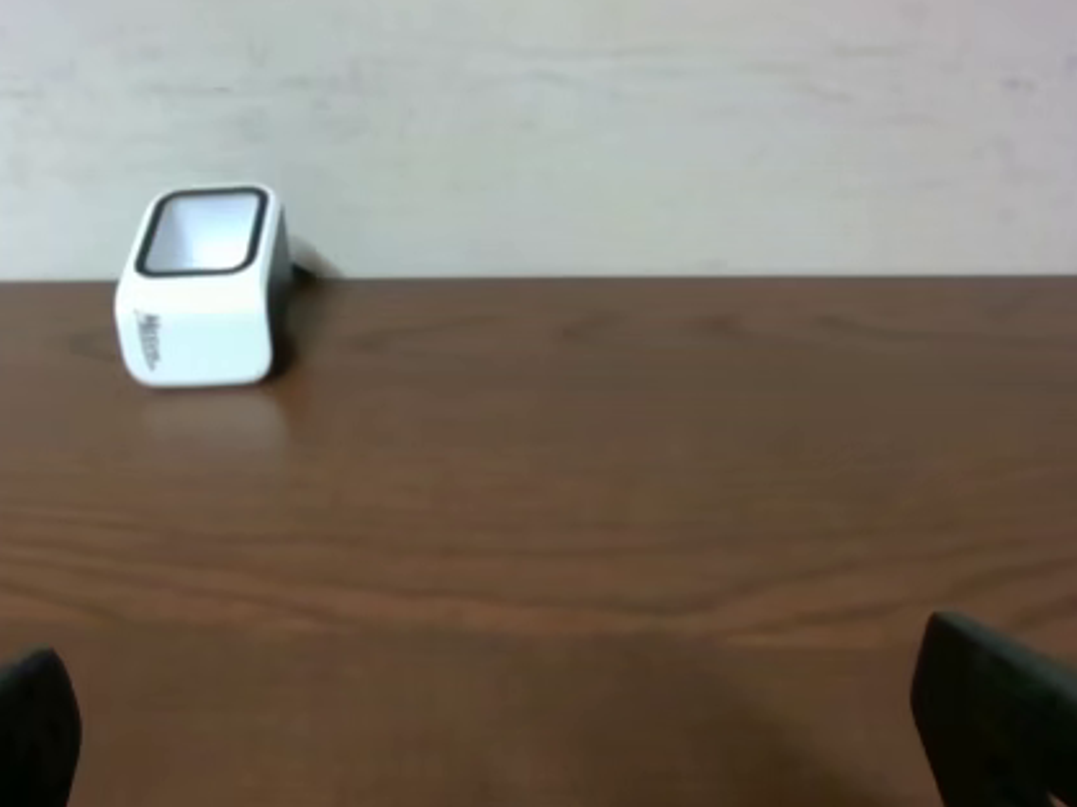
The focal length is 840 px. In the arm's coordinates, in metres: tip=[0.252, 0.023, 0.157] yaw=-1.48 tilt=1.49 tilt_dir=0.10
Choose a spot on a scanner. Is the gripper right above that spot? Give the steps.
Scanner: pixel (206, 291)
Where the gripper would land: below the picture
Gap right in the picture ≈ -0.156 m
Gap up in the picture ≈ 0.371 m
Picture right, in the arm's axes = (cos(yaw), sin(yaw)) = (cos(-1.48), sin(-1.48)) = (0.091, -0.996)
Picture up, in the arm's axes = (-sin(yaw), cos(yaw)) = (0.996, 0.091)
Move = gap right × picture right + gap up × picture up = -0.156 × (0.091, -0.996) + 0.371 × (0.996, 0.091) = (0.355, 0.189) m
Goal = tip + move = (0.252, 0.023) + (0.355, 0.189) = (0.607, 0.212) m
Length of the move = √(0.355² + 0.189²) = 0.402 m
Lined up (within 0.02 m)? 0.402 ≥ 0.02, so no
